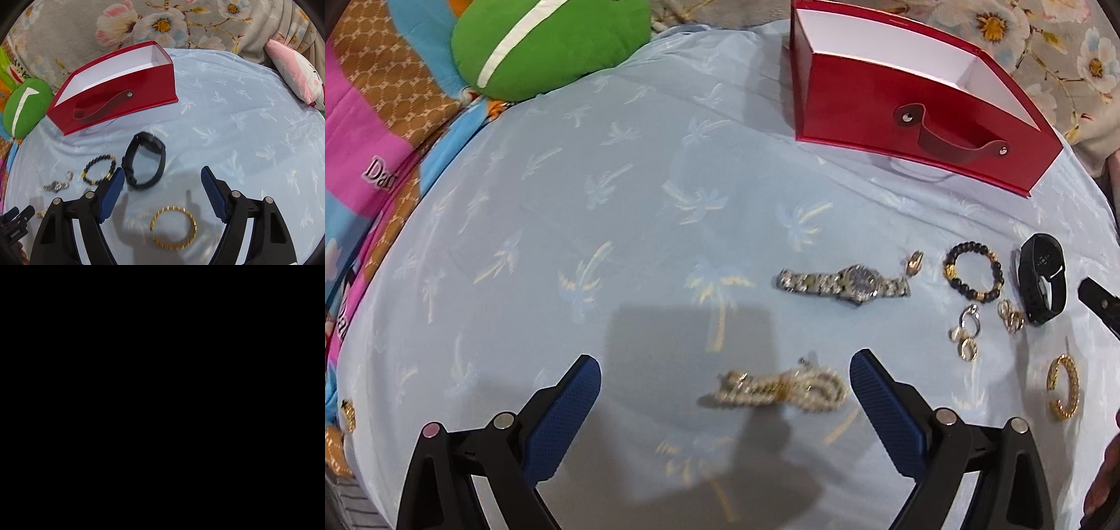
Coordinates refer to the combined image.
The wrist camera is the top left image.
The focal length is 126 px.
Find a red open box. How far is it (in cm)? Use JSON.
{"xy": [114, 95], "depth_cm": 23.3}
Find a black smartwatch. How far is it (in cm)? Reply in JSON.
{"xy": [162, 161], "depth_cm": 16.7}
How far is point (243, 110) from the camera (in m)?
0.241
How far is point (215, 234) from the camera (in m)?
0.112
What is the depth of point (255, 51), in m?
0.360
